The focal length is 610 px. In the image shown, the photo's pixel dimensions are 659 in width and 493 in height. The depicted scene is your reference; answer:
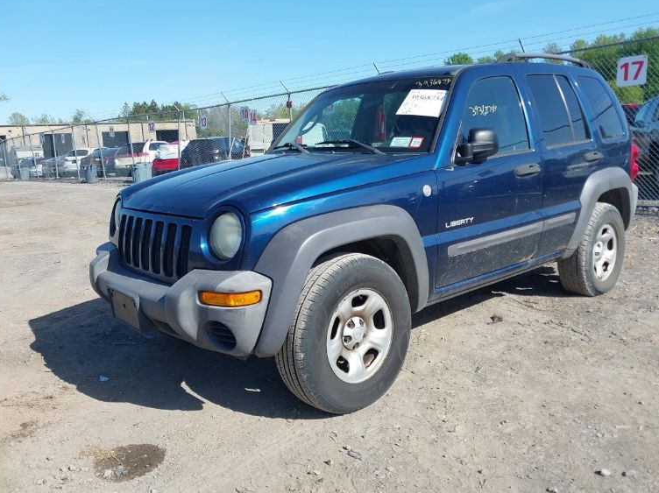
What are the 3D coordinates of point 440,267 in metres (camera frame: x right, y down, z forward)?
(0.68, 0.13, 3.73)

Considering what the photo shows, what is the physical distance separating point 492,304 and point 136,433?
10.2ft

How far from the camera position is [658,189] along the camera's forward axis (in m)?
10.3

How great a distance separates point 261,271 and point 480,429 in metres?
1.38

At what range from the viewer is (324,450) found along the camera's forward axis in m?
2.98

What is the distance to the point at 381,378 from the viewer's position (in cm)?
341

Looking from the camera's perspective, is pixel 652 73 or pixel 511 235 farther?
pixel 652 73

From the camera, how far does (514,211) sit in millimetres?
4161

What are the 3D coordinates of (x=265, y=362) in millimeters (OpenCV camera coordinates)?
(-441, 797, 4154)

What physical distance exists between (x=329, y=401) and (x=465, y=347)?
4.58ft

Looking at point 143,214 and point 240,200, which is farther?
point 143,214

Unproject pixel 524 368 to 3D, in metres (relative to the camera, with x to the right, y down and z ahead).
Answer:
(1.22, 0.76, 3.83)

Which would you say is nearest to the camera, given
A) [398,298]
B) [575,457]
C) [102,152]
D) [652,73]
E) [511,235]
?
[575,457]

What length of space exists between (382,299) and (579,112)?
267 cm

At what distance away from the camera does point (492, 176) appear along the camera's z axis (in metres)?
3.95

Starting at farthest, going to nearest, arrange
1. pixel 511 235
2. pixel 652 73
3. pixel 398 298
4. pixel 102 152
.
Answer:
1. pixel 102 152
2. pixel 652 73
3. pixel 511 235
4. pixel 398 298

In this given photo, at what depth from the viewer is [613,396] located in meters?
3.43

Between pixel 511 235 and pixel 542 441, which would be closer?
pixel 542 441

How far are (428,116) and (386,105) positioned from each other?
403 mm

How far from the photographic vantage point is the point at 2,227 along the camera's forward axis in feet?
36.4

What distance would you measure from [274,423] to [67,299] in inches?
133

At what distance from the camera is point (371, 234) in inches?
127

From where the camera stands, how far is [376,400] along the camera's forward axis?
3431 millimetres
